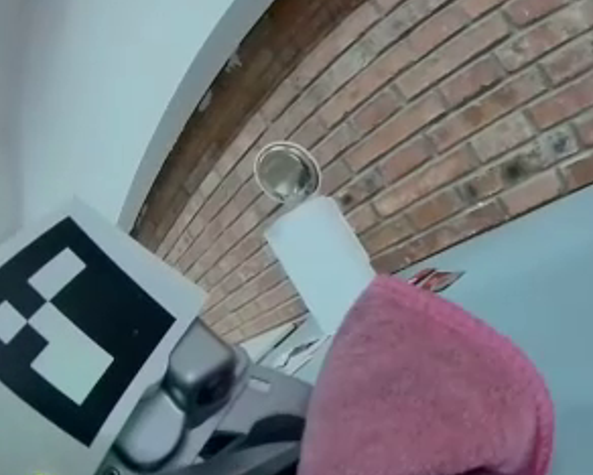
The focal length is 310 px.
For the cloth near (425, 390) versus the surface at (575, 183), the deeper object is the surface at (575, 183).
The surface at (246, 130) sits 82.2 centimetres from the camera.
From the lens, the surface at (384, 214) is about 65.4 centimetres away.
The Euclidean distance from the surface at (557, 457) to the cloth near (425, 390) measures 10.6 centimetres.
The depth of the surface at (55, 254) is 8.6 centimetres.
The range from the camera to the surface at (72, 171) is 132.5 centimetres.
